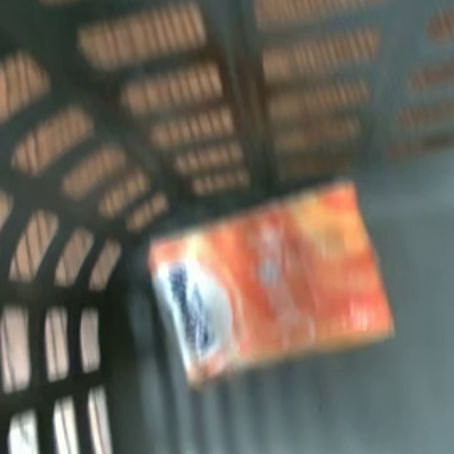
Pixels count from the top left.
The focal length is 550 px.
the orange-red packet at (x=267, y=279) width	50 millimetres
camera-to-orange-red packet at (x=267, y=279) distance	184 millimetres
the orange-red packet at (x=267, y=279) long side	72 millimetres
